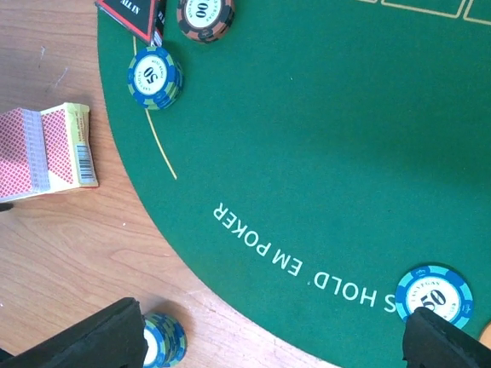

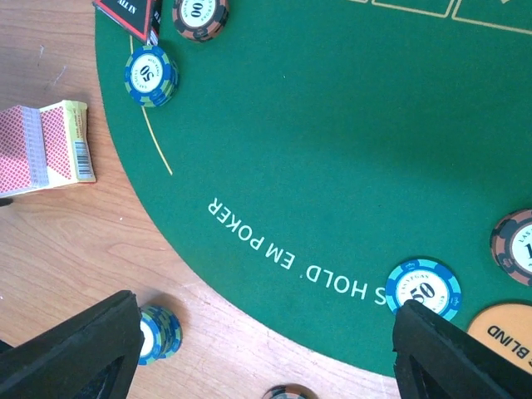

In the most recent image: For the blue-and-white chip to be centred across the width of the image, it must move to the left.
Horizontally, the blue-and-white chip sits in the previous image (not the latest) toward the right.
